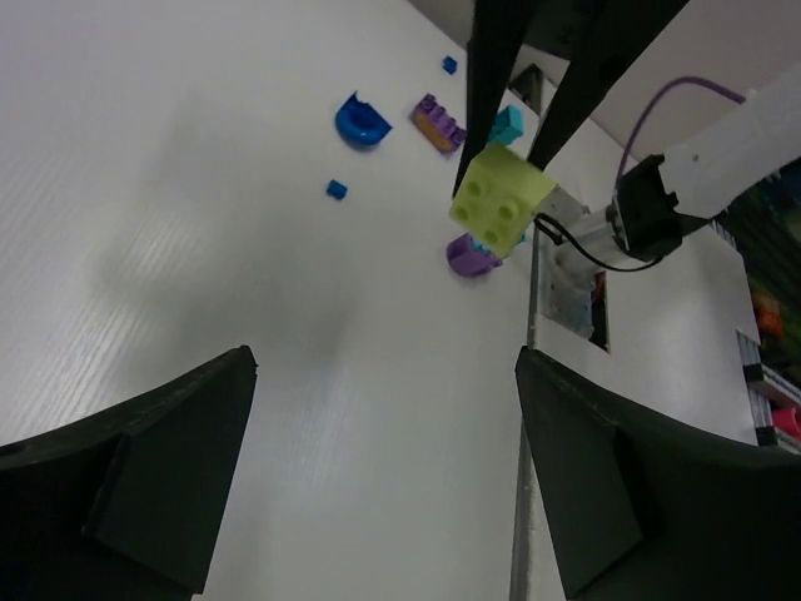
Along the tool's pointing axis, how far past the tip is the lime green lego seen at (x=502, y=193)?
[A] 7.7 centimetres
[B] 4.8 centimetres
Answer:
A
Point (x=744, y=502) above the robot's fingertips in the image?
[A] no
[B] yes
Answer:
A
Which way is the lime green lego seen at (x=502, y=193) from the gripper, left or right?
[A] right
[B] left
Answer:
A
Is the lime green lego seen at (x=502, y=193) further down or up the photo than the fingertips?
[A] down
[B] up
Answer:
B
